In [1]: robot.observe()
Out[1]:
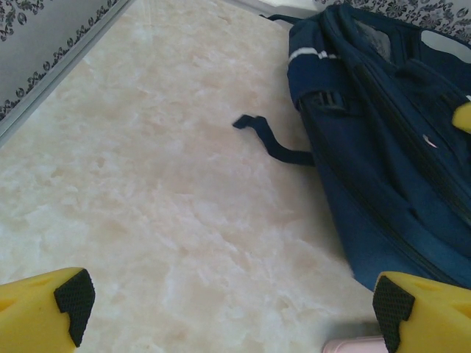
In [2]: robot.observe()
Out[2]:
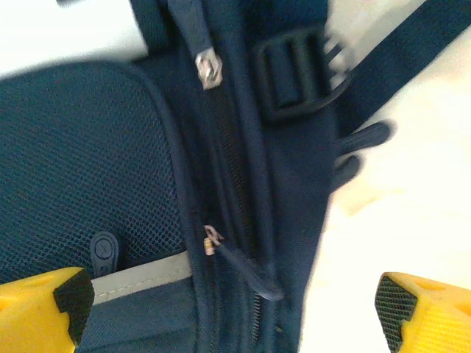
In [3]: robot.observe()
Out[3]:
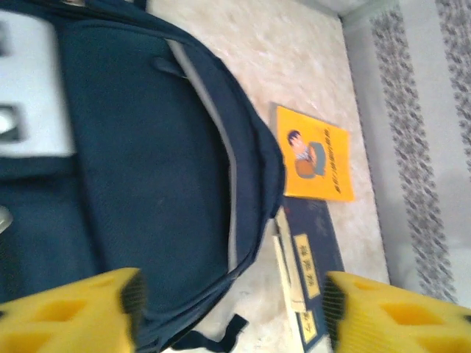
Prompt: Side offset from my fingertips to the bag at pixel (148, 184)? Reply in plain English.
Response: For the fingers to line up with the bag at pixel (148, 184), the hand should shift 0.066 m left.

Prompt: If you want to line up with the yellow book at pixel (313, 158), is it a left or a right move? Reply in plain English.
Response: Compared with the jaws, the yellow book at pixel (313, 158) is off to the right.

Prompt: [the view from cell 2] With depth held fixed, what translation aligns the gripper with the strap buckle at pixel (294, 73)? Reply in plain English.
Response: In its own frame, the gripper should go toward the strap buckle at pixel (294, 73) by 0.025 m right and 0.059 m up.

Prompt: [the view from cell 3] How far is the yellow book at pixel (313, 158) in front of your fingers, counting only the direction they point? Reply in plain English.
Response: Ignoring sideways offset, the yellow book at pixel (313, 158) is ahead of the fingertips along the tool axis by 0.400 m.

